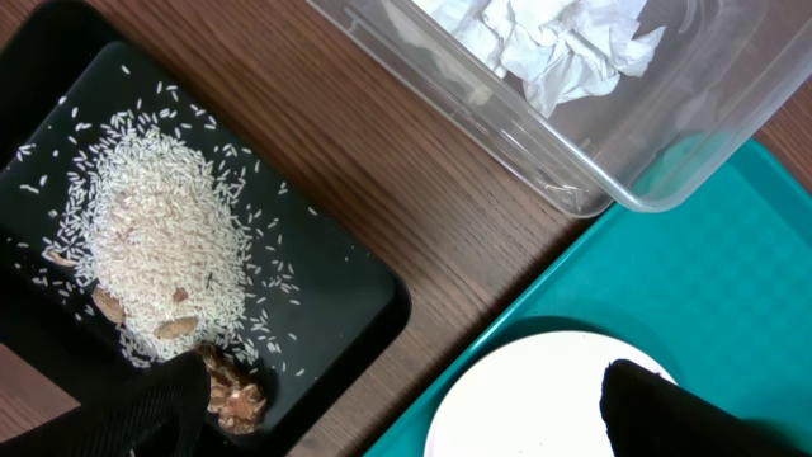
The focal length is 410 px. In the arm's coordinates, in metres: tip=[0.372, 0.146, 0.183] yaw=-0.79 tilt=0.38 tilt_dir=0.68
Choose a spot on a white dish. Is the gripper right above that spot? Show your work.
White dish: at (520, 406)
Going straight down, the gripper lands at: (395, 257)
Gap right in the image ≈ 0.090 m
Gap up in the image ≈ -0.106 m
Image right, in the arm's axes = (cos(yaw), sin(yaw)) = (cos(-0.79), sin(-0.79)) = (0.704, -0.710)
Image up, in the arm's axes = (-sin(yaw), cos(yaw)) = (0.710, 0.704)
Move = gap right · image right + gap up · image up = 0.090 · (0.704, -0.710) + (-0.106) · (0.710, 0.704) = (-0.012, -0.139) m
New position = tip + move = (0.372, 0.146) + (-0.012, -0.139) = (0.360, 0.007) m
Length of the move = √((-0.012)² + (-0.139)²) = 0.140 m
Lined up (within 0.02 m)? 0.140 ≥ 0.02, so no
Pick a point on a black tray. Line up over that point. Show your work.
Black tray: at (348, 319)
Going straight down, the gripper lands at: (395, 257)
Gap right in the image ≈ -0.032 m
Gap up in the image ≈ -0.044 m
Image right, in the arm's axes = (cos(yaw), sin(yaw)) = (cos(-0.79), sin(-0.79)) = (0.704, -0.710)
Image up, in the arm's axes = (-sin(yaw), cos(yaw)) = (0.710, 0.704)
Move = gap right · image right + gap up · image up = -0.032 · (0.704, -0.710) + (-0.044) · (0.710, 0.704) = (-0.054, -0.008) m
New position = tip + move = (0.372, 0.146) + (-0.054, -0.008) = (0.318, 0.138) m
Length of the move = √((-0.054)² + (-0.008)²) = 0.055 m
Lined up before moving (within 0.02 m)? 0.055 ≥ 0.02, so no
